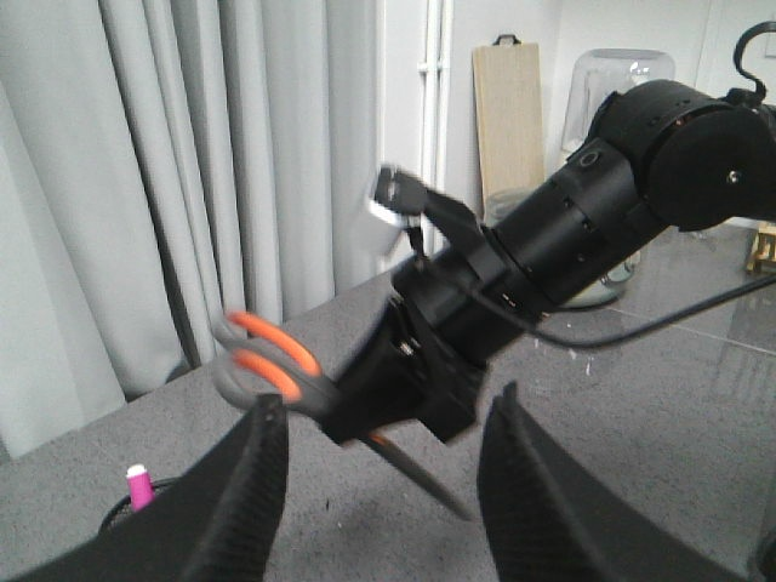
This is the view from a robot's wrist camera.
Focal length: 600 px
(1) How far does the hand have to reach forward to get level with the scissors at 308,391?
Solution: 16.8 cm
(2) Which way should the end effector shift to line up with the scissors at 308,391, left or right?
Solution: Left
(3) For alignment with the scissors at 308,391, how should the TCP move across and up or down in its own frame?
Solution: 3.8 cm left / 9.5 cm down
